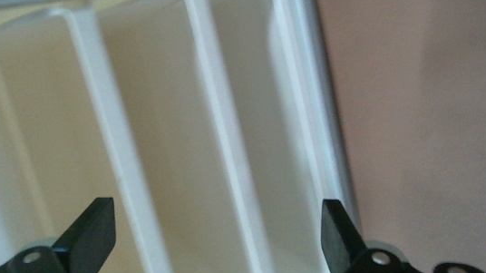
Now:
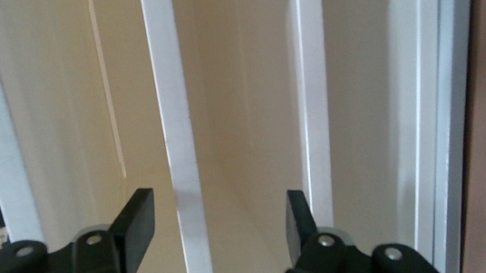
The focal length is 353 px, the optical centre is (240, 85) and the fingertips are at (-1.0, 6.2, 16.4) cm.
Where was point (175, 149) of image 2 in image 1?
[131, 181]
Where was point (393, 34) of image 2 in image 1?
[275, 68]
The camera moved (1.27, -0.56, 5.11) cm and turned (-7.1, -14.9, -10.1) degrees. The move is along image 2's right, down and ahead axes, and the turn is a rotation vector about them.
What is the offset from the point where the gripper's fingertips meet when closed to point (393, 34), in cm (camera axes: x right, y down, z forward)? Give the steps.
Same point in image 1: (275, 68)
Lens distortion: small, but the point shifts too little to triangulate reliably
Depth ≈ 19.9 cm
Right of the camera = (x - centre x) · depth / focal length = (393 - 240) · 19.9 / 353 = 8.6 cm
Down from the camera = (y - centre y) · depth / focal length = (34 - 85) · 19.9 / 353 = -2.9 cm
From the fingertips = (right, down, depth) - fingertips = (8.6, -2.9, 19.9) - (-1.0, 6.2, 16.4) = (9.6, -9.1, 3.5) cm
Is that point where the fingertips would close? no
